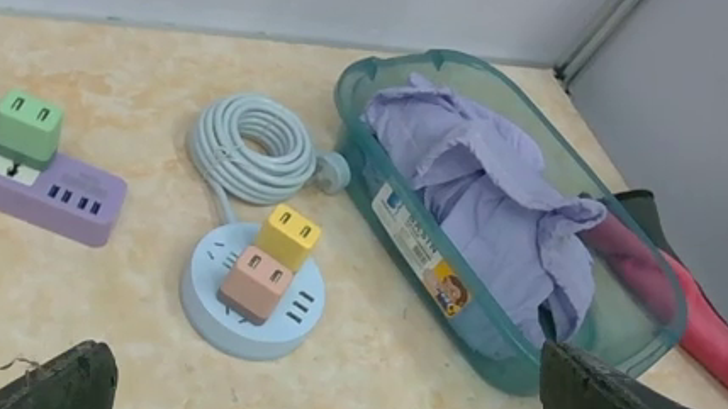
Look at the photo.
Q: Suppose you trimmed away the right half of the picture. Would most of the socket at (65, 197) remain?
A: yes
Q: When the gripper slides sideways to push the socket, which side of the gripper leads, left or right, from the camera's view?
A: left
